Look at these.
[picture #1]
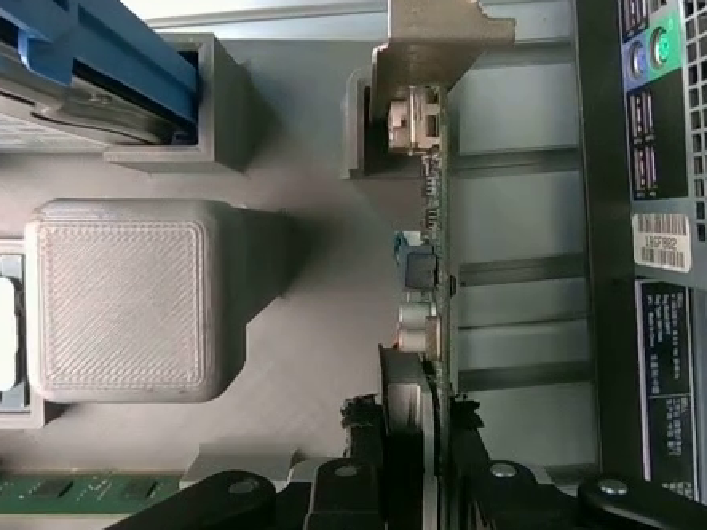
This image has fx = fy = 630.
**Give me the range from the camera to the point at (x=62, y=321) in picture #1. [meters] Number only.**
0.088

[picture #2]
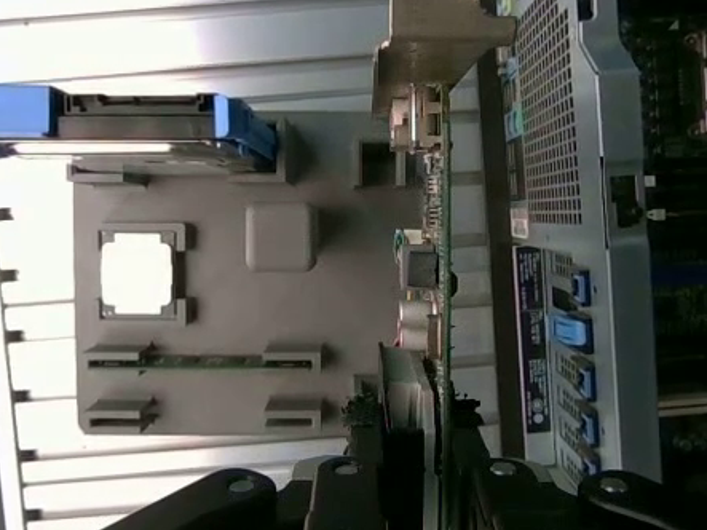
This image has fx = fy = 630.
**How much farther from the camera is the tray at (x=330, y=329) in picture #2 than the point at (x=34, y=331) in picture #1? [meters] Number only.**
0.319

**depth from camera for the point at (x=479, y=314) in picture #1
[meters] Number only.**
0.234

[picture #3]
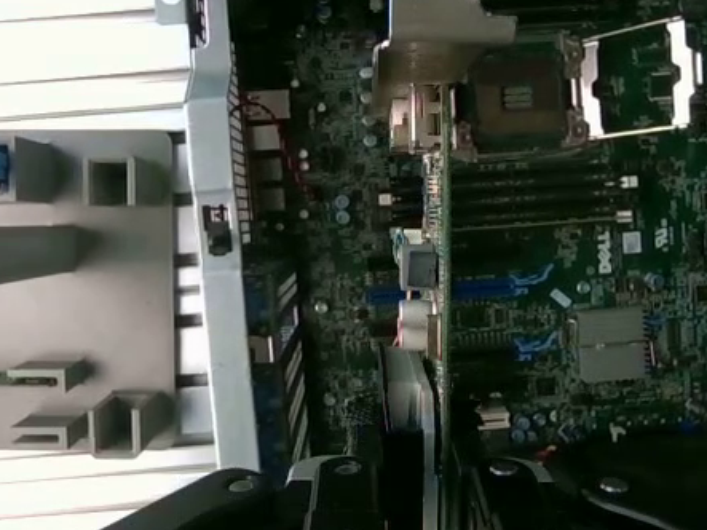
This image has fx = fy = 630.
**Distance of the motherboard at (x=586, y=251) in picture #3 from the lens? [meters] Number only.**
0.389

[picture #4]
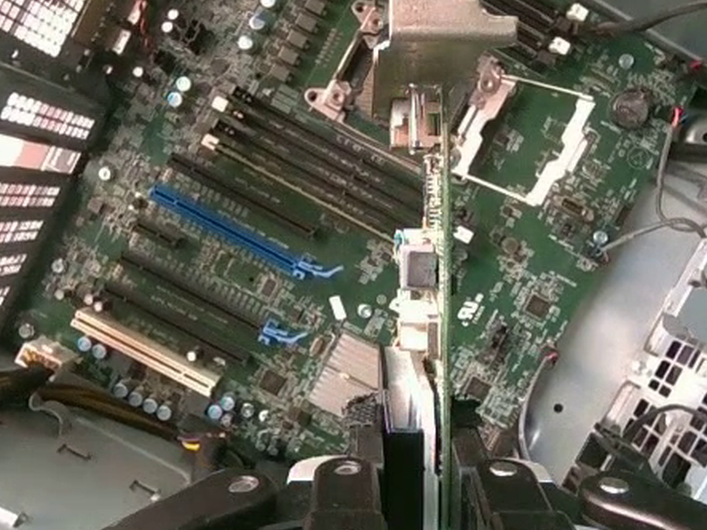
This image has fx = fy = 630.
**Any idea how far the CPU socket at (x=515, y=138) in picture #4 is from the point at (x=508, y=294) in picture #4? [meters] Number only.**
0.089

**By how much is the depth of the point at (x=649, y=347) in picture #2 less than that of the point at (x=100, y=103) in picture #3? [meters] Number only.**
0.166

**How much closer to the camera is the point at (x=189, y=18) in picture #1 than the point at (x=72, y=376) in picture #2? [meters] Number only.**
0.194

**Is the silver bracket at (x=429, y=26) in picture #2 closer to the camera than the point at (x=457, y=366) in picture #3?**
Yes

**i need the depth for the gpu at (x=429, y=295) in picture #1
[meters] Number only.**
0.155

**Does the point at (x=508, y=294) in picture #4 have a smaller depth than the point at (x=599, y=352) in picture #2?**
No

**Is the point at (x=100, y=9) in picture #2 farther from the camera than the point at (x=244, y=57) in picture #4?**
Yes

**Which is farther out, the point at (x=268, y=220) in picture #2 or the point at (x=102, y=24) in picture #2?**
point at (x=102, y=24) in picture #2

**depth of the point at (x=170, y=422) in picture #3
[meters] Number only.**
0.416

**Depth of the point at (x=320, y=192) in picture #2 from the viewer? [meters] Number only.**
0.401

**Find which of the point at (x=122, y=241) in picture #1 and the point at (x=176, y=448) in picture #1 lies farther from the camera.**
point at (x=176, y=448) in picture #1

